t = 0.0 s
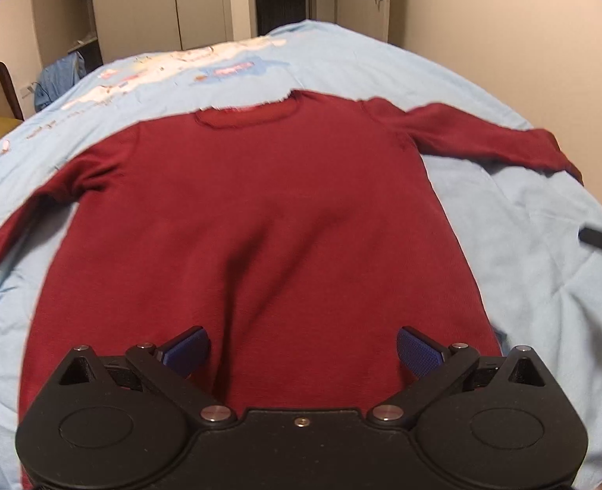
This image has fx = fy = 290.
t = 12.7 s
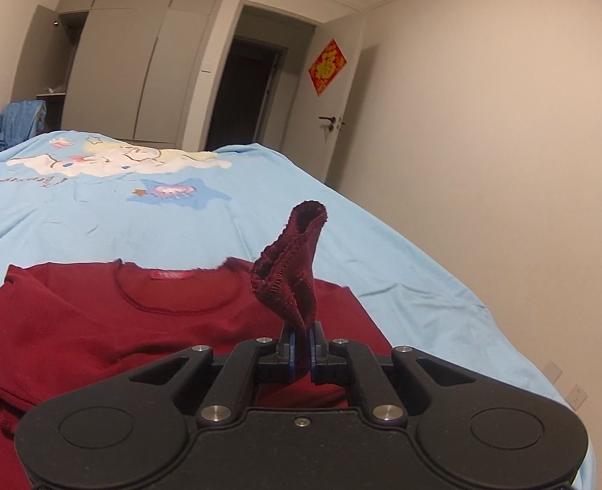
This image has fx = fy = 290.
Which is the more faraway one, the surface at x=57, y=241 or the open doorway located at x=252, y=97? open doorway located at x=252, y=97
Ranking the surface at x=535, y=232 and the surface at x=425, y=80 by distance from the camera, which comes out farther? surface at x=425, y=80
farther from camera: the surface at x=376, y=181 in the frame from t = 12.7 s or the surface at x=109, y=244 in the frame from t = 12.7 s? surface at x=376, y=181 in the frame from t = 12.7 s
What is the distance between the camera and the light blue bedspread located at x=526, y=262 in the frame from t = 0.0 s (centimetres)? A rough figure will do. 22
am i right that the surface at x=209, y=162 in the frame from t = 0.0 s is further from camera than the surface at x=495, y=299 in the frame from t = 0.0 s yes
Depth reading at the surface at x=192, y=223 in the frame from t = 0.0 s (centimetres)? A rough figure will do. 23
